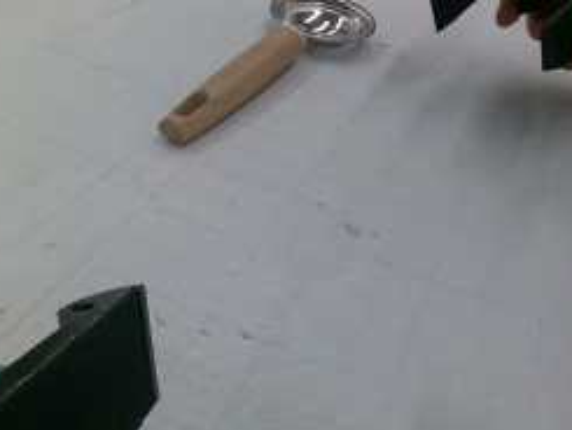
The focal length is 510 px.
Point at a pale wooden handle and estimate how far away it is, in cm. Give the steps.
Location: (264, 61)
Endpoints: (220, 68), (245, 102)
Size in the image = √((245 − 220)² + (102 − 68)²) = 42 px
Physical size ≈ 2.2 cm
Depth = focal length × physical size ÷ size in the image = 510 × 2.2 ÷ 42 = 26.7 cm
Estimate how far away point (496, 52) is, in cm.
39.3
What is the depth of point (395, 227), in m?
0.235
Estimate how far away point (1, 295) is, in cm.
17.6
